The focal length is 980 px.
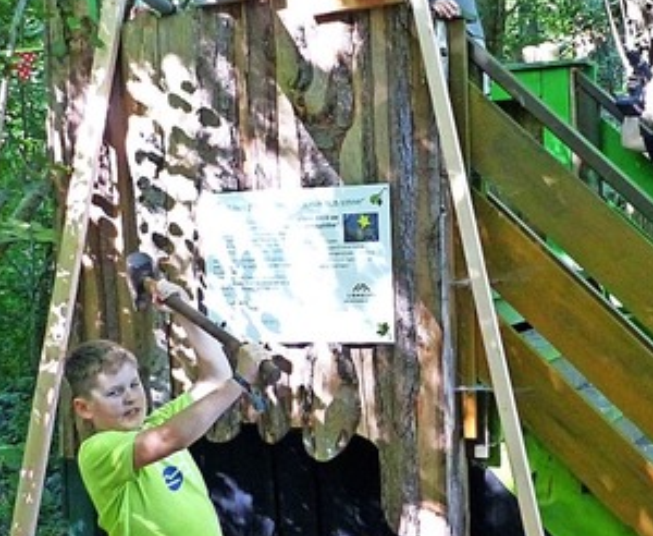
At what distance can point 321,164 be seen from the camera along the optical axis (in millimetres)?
3655

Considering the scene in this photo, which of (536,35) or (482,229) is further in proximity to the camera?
(536,35)

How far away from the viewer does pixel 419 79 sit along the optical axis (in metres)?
3.47

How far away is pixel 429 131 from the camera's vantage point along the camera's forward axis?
11.4 feet

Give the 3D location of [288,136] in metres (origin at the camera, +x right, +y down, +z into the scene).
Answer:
(-0.15, -0.50, 3.70)

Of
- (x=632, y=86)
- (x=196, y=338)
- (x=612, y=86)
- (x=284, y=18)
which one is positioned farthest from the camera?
(x=612, y=86)

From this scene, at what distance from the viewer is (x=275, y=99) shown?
12.2 feet

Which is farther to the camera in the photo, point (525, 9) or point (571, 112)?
point (525, 9)

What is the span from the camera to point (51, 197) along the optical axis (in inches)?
170

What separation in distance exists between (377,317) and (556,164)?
2.70 feet

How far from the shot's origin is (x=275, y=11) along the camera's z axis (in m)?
3.68

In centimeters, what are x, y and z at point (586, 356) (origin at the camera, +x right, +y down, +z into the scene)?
(88, 30, 338)

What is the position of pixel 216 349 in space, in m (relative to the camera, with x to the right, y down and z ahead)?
(-0.35, 0.26, 3.06)

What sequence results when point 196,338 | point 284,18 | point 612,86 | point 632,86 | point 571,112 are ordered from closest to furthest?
point 196,338 → point 284,18 → point 571,112 → point 632,86 → point 612,86

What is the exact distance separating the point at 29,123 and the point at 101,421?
3539 mm

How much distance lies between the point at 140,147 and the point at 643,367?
2.11 m

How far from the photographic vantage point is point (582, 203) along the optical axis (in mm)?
3362

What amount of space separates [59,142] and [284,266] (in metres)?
1.15

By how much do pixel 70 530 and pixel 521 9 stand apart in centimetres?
989

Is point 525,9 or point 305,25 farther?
point 525,9

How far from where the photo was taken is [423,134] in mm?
3486

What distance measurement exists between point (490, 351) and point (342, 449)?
0.93m

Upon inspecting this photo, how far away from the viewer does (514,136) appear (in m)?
3.46
